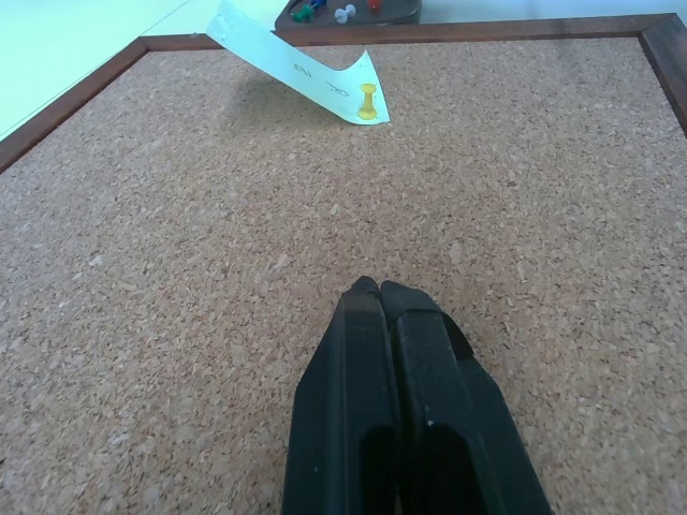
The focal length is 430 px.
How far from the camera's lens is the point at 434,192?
5.33 inches

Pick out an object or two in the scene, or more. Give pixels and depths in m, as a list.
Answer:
- yellow pushpin [367, 101]: 0.168 m

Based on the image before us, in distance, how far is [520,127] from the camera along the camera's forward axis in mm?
154

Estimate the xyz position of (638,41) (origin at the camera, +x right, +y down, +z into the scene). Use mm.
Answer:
(132, -98, 187)

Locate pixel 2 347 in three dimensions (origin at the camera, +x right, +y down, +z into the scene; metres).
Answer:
(-0.094, 0.024, 0.114)

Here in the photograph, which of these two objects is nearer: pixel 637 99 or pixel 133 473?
pixel 133 473

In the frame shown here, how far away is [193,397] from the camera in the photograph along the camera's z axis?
98mm

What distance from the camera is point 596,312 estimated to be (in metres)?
0.100

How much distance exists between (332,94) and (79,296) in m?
0.119

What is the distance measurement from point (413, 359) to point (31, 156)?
0.656ft

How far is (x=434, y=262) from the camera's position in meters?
0.116

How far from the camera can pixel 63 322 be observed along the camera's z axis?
0.386ft

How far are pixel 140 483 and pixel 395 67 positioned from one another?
0.619ft

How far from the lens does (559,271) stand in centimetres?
10.9

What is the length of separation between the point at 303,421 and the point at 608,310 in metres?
0.079

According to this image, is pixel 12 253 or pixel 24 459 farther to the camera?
pixel 12 253

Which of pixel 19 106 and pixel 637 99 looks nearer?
pixel 637 99

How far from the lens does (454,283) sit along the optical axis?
0.111m
